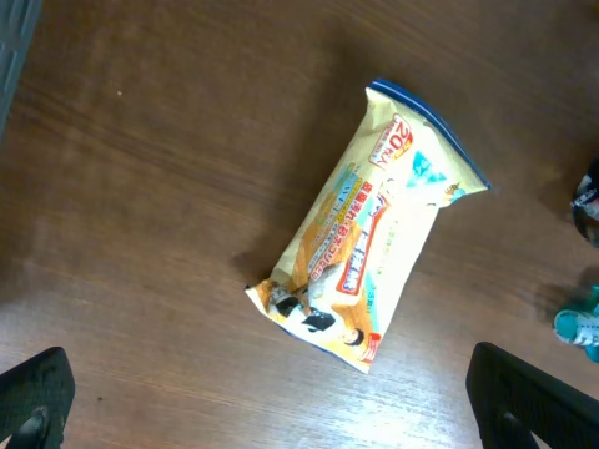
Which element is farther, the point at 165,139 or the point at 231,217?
the point at 231,217

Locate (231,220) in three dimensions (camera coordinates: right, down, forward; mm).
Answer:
(-56, -4, 330)

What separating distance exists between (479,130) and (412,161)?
10.0 cm

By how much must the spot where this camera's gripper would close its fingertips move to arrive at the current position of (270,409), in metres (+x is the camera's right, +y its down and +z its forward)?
(-0.020, 0.134, 0.270)

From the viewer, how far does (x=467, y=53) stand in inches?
13.94

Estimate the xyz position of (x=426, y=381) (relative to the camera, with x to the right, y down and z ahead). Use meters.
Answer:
(0.121, 0.151, 0.397)

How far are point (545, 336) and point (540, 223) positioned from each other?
0.382 ft

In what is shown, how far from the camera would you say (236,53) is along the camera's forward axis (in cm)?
31.1

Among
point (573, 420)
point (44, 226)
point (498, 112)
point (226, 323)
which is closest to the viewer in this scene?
point (573, 420)

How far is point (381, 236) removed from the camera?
0.335 meters

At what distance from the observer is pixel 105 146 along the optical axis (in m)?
0.299

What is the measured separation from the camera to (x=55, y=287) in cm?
30.6

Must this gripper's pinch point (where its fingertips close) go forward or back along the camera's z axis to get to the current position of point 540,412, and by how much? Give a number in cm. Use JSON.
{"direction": "back", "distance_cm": 2.1}

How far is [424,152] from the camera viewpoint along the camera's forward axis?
312mm

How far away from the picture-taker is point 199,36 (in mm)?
303

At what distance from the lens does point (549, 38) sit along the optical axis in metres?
0.369

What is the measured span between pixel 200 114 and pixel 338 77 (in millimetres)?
116

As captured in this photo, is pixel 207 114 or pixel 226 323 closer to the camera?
pixel 207 114

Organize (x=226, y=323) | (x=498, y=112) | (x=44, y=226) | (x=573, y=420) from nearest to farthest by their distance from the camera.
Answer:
(x=573, y=420), (x=44, y=226), (x=226, y=323), (x=498, y=112)

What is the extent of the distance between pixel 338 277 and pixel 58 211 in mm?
219

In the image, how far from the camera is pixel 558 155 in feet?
1.278

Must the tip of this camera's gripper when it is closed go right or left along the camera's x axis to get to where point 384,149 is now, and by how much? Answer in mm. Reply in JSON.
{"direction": "right", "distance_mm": 67}

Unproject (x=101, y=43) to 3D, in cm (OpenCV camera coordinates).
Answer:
(-14.6, -13.4, 28.8)

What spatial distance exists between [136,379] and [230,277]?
0.386 ft

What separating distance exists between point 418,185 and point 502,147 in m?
0.113

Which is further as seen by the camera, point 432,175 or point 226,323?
point 226,323

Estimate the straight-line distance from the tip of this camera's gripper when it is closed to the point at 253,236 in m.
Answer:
0.244
